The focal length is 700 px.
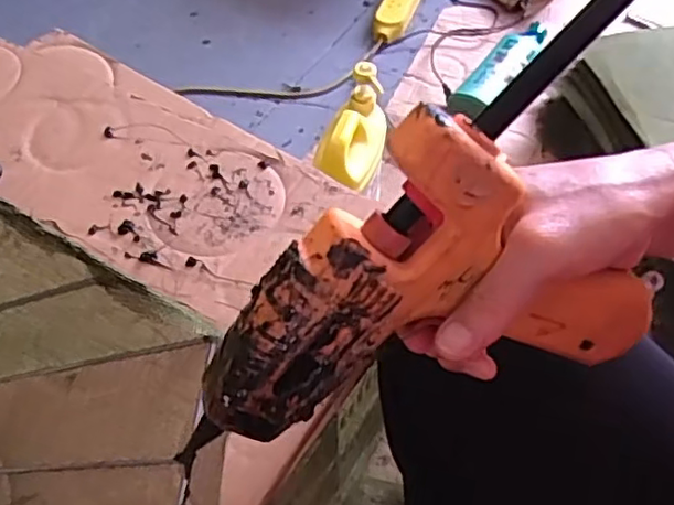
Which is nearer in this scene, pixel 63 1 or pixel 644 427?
pixel 644 427

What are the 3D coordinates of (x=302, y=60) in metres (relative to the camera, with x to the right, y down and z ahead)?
(-0.062, -0.342, 1.257)

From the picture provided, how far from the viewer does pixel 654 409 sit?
468 mm

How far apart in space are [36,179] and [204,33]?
0.780 meters

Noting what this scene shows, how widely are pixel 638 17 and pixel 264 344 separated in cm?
132.1

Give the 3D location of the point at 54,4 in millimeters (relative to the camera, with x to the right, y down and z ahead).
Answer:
(-556, -487, 1370)

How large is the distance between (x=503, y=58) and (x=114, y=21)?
723 millimetres

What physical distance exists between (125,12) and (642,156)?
1249 millimetres

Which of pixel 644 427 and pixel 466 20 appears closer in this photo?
pixel 644 427

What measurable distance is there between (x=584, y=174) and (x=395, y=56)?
3.402 feet

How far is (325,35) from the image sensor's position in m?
1.302

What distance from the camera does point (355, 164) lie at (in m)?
0.831

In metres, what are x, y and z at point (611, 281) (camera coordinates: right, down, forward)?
(0.120, 0.013, 0.311)

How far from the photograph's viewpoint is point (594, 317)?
0.313 m

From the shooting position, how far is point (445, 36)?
1.294 metres

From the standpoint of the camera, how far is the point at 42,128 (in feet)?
2.128

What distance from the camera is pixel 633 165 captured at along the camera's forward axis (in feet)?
0.969

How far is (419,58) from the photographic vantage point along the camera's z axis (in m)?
1.274

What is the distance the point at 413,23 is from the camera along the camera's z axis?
1.320 meters

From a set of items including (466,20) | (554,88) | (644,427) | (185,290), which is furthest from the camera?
(466,20)

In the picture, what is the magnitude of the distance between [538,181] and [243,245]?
1.056ft

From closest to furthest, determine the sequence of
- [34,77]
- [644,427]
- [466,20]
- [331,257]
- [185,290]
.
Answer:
1. [331,257]
2. [644,427]
3. [185,290]
4. [34,77]
5. [466,20]
